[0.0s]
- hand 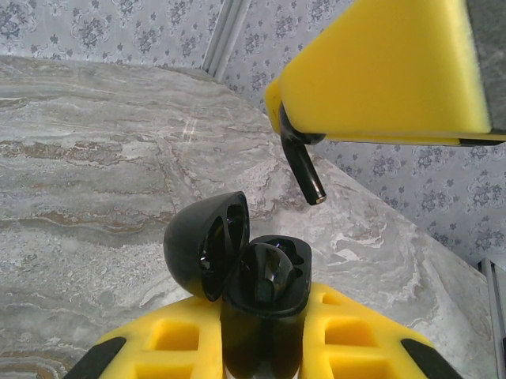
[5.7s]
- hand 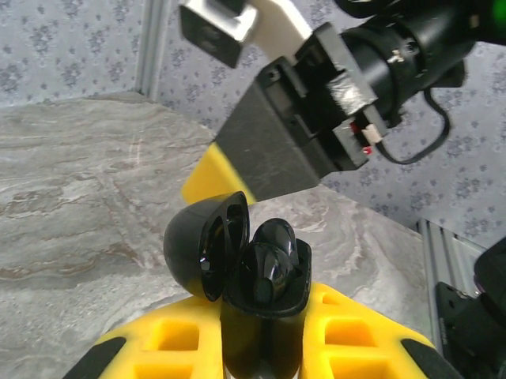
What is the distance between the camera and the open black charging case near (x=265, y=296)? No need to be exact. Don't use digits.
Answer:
Sixty-eight millimetres
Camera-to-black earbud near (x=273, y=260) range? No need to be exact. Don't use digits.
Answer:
Seventy-two millimetres
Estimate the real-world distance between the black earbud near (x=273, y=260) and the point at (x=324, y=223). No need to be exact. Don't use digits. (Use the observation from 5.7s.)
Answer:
Four hundred fifty-six millimetres
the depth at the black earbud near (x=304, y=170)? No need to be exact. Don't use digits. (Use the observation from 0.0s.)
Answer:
Eighty-six millimetres
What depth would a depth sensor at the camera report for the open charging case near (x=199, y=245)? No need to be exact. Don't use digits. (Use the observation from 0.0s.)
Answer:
Sixty-six millimetres
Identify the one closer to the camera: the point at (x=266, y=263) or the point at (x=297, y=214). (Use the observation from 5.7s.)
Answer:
The point at (x=266, y=263)
